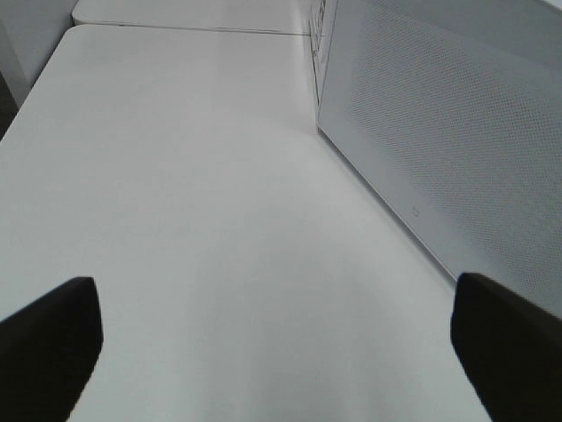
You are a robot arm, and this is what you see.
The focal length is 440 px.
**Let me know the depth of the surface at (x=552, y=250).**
The surface at (x=552, y=250) has a depth from the camera of 31.2 cm.

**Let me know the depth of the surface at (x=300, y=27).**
The surface at (x=300, y=27) has a depth from the camera of 72.4 cm.

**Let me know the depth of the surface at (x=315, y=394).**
The surface at (x=315, y=394) has a depth from the camera of 35.1 cm.

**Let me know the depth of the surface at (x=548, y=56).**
The surface at (x=548, y=56) has a depth from the camera of 26.6 cm.

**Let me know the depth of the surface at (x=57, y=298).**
The surface at (x=57, y=298) has a depth from the camera of 10.2 cm.

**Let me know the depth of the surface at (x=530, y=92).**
The surface at (x=530, y=92) has a depth from the camera of 28.5 cm.

